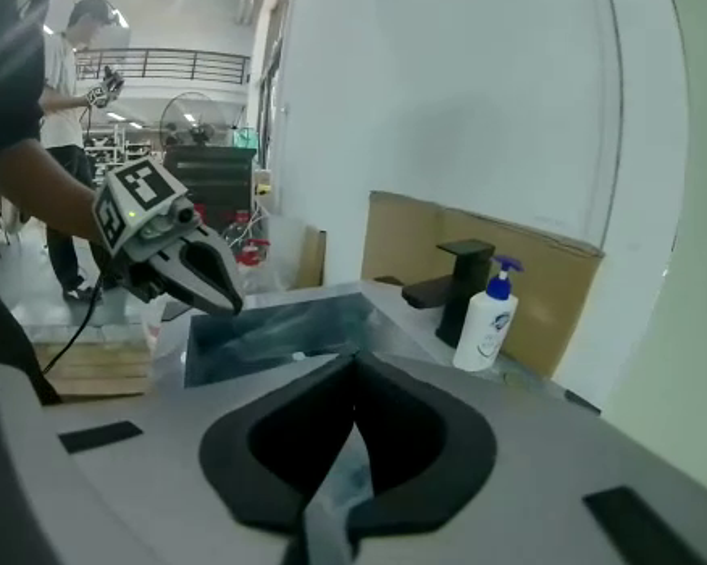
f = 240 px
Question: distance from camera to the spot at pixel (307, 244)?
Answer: 123cm

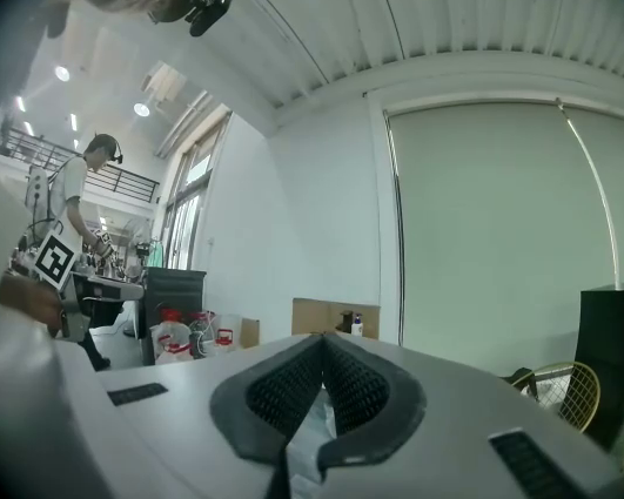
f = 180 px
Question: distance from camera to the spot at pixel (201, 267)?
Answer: 209cm

